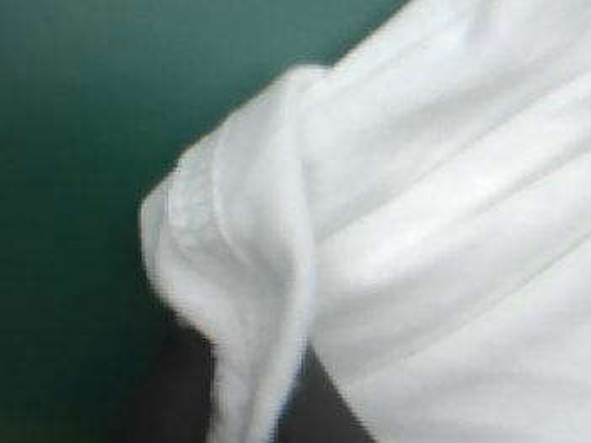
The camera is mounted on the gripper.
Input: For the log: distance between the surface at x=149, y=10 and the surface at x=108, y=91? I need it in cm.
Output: about 1.2 centimetres
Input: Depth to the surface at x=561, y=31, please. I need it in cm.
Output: about 12.2 centimetres
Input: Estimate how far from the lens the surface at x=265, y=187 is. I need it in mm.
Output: about 113 millimetres
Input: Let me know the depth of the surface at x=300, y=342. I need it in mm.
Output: about 108 millimetres
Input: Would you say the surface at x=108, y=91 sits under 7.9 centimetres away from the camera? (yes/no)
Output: no
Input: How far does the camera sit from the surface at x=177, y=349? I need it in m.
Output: about 0.109 metres
